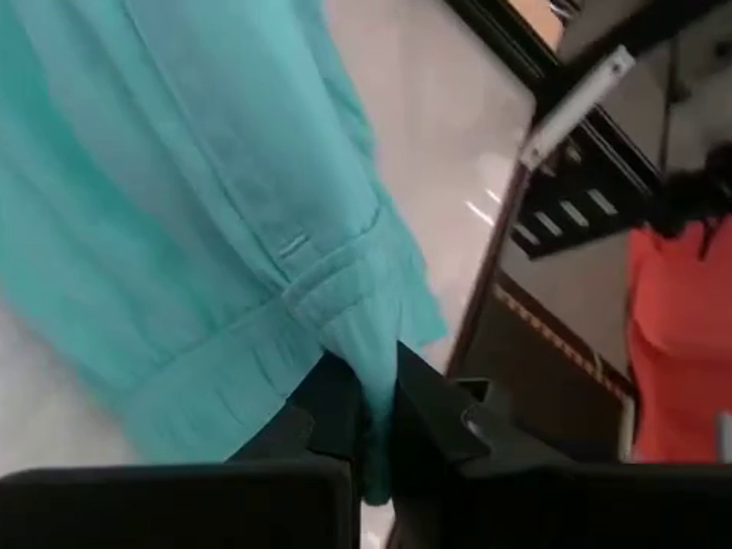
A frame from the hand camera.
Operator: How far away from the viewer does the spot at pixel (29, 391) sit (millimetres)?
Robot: 257 millimeters
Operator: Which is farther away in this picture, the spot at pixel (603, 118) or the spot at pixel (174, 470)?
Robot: the spot at pixel (603, 118)
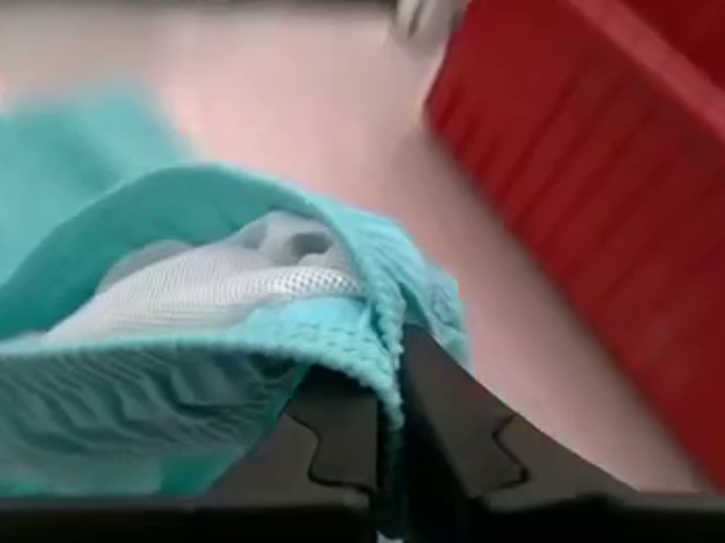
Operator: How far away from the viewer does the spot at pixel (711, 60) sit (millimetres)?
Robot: 832 millimeters
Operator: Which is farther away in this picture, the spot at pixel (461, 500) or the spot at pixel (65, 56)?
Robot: the spot at pixel (65, 56)
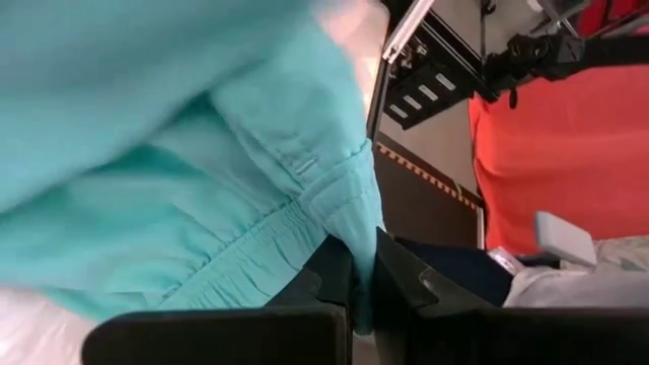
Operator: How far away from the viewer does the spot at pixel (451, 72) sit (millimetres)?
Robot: 649 millimeters
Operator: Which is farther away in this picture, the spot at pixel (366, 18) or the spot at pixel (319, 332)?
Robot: the spot at pixel (366, 18)
